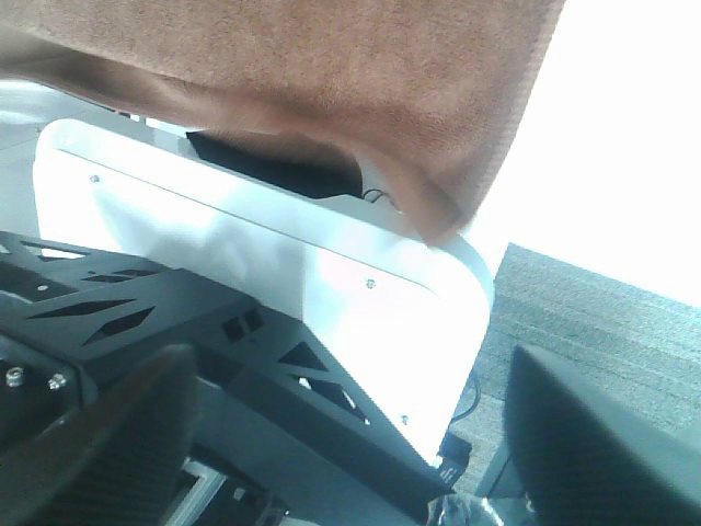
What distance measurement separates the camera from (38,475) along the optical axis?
7.0cm

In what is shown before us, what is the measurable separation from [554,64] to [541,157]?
0.03 metres

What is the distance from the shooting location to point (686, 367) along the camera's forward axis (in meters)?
1.14

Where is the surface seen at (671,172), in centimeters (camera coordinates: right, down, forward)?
(11.0, -2.4, 19.0)

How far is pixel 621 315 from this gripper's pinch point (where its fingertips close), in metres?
1.16

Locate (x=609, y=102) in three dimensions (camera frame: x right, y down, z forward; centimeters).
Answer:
(8.7, -4.8, 18.6)

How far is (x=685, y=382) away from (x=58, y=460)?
4.370 feet

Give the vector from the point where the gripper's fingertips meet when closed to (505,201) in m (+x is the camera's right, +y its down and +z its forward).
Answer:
(0.060, -0.048, 0.095)

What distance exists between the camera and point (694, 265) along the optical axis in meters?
0.20

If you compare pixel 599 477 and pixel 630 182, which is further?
pixel 630 182

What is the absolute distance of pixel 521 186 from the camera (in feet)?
0.69

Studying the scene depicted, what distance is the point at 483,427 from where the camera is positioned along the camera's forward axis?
140.3cm

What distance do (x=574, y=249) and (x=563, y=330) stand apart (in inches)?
42.14

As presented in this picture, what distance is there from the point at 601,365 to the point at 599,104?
45.94 inches

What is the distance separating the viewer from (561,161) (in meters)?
0.20

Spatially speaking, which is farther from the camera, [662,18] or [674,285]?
[674,285]

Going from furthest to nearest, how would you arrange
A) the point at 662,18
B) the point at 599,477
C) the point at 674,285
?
the point at 674,285
the point at 662,18
the point at 599,477

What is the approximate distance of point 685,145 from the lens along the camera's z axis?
7.26 inches

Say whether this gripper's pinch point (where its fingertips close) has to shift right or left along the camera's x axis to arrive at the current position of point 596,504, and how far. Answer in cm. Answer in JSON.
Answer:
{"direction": "right", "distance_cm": 3.7}

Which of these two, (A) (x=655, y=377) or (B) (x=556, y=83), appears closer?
(B) (x=556, y=83)

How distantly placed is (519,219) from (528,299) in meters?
1.03

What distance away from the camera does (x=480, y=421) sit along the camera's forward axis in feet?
4.58

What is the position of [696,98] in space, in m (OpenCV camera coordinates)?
(0.111, -0.047, 0.177)

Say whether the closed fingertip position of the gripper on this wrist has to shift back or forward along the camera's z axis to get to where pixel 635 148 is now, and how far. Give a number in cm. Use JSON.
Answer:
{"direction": "forward", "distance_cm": 7.0}

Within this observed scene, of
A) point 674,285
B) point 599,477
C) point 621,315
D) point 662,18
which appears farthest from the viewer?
point 621,315

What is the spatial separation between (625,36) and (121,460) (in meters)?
0.18

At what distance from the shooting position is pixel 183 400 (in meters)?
0.11
